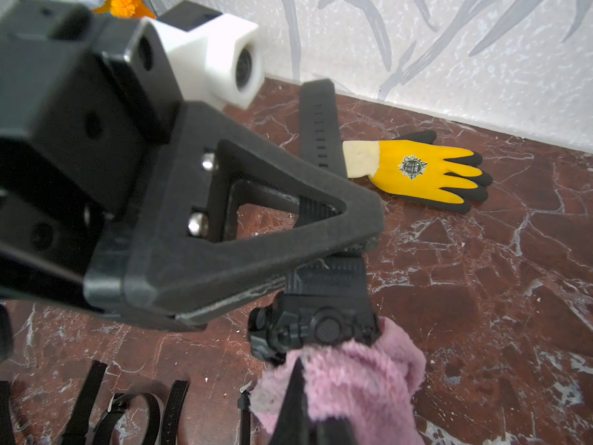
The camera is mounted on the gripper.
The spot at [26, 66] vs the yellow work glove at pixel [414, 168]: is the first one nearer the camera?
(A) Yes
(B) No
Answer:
(A) Yes
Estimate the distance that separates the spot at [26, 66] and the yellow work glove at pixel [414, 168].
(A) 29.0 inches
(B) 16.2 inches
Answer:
(B) 16.2 inches
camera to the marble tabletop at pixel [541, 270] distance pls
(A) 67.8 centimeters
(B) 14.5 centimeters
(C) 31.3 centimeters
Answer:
(C) 31.3 centimeters
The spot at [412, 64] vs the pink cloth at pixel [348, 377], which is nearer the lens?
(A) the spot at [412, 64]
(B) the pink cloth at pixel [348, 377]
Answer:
(B) the pink cloth at pixel [348, 377]
